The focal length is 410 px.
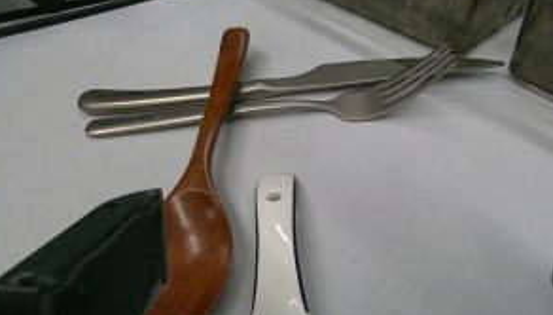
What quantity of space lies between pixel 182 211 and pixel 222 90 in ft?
0.250

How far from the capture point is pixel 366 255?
0.492 feet

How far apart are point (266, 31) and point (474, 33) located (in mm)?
129

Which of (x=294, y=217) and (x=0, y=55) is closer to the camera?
(x=294, y=217)

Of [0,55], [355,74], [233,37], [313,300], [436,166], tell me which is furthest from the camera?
[0,55]

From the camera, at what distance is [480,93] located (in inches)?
7.82

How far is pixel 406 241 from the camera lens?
0.494 ft

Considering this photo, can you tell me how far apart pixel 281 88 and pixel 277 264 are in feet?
0.352

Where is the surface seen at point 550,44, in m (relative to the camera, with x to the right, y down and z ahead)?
(0.123, -0.051, 0.175)

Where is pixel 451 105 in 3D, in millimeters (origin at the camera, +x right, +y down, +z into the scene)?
(87, -26, 197)

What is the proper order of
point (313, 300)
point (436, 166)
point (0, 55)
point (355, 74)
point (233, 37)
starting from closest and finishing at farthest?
point (313, 300)
point (436, 166)
point (355, 74)
point (233, 37)
point (0, 55)

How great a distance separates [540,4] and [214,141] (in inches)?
6.15

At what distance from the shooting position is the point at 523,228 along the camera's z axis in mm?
145

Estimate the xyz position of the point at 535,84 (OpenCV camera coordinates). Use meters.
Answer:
(0.127, -0.036, 0.191)

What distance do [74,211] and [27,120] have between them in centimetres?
8.9

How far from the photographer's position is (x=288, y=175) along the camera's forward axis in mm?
175

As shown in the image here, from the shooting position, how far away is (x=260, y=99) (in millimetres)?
219

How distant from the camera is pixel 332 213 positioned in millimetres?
166

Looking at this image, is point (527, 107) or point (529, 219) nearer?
point (529, 219)

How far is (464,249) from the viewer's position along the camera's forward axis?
0.144 meters

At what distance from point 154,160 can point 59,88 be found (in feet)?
0.344

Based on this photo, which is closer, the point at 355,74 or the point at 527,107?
the point at 527,107

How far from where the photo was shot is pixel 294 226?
0.152 m
